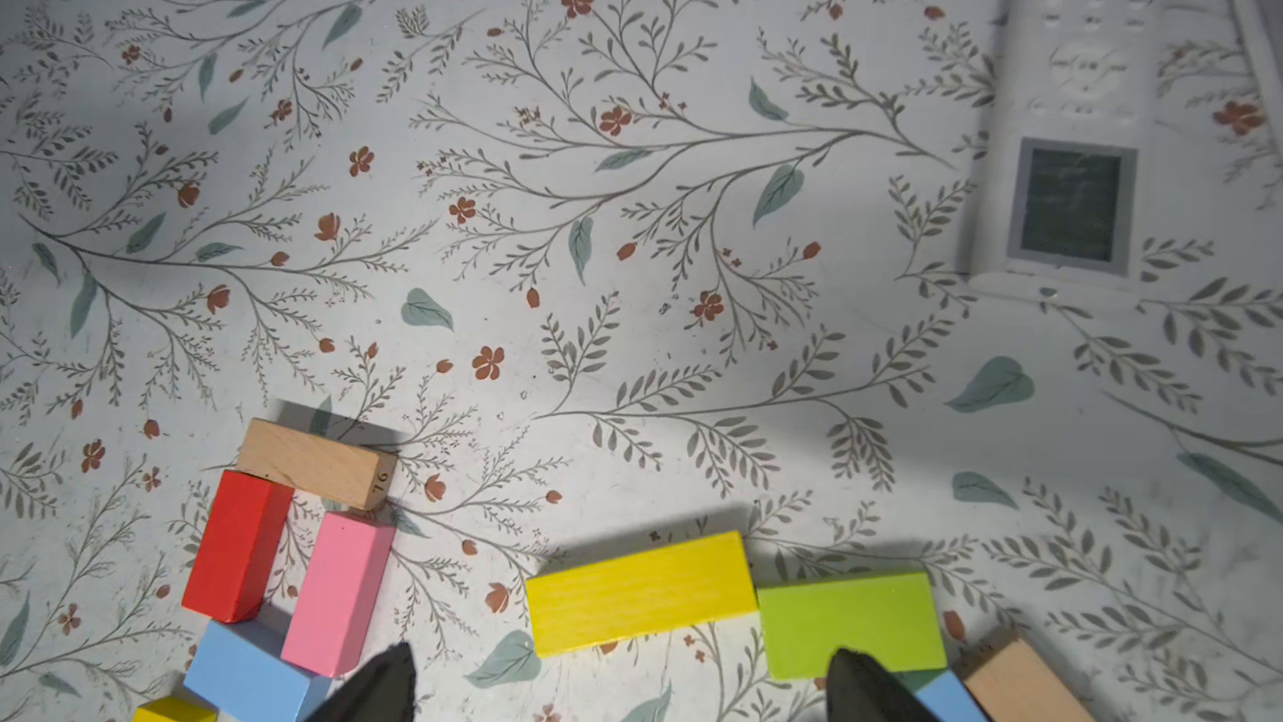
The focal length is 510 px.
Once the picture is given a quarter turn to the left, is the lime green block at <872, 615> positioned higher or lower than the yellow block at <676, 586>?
Higher.

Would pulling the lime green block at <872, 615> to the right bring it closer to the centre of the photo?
No.

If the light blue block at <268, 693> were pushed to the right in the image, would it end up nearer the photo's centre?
Yes.

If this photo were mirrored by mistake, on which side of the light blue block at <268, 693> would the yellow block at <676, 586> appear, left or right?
Left.

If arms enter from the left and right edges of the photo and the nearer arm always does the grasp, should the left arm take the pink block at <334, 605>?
Yes.

